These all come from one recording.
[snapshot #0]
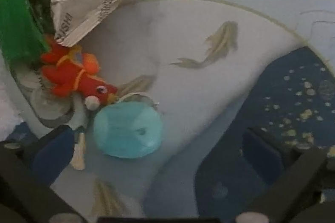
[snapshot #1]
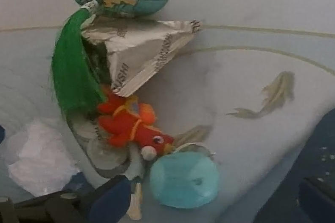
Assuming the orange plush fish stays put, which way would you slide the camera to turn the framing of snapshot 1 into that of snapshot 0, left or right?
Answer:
Right.
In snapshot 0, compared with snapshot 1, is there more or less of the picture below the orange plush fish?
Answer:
More.
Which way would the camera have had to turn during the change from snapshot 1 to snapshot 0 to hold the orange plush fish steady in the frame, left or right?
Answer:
Left.
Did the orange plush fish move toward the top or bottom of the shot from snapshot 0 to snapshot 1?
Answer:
Bottom.
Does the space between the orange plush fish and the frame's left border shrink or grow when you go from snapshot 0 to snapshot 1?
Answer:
Grow.
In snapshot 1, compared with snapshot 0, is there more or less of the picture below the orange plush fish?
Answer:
Less.
